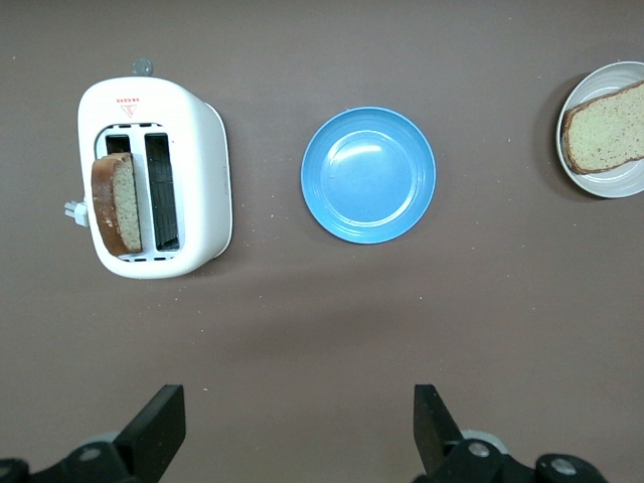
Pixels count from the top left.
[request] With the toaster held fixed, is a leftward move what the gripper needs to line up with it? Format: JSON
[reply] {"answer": true}
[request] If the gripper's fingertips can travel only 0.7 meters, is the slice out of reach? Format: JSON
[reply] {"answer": false}
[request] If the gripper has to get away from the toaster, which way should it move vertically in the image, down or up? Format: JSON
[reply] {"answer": "down"}
